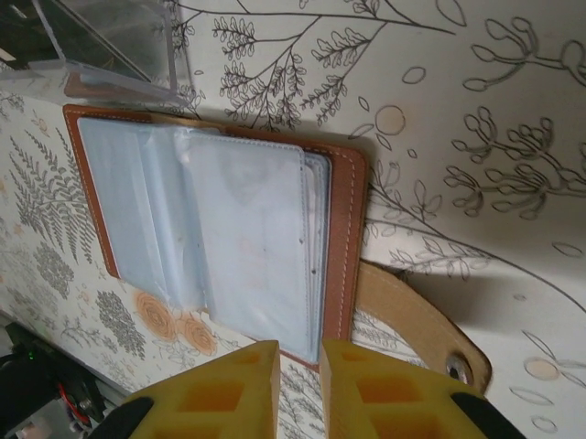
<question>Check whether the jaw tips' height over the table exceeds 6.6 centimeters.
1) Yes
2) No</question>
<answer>2)</answer>
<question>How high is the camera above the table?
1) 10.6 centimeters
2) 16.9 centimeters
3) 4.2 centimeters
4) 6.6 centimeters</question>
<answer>1)</answer>
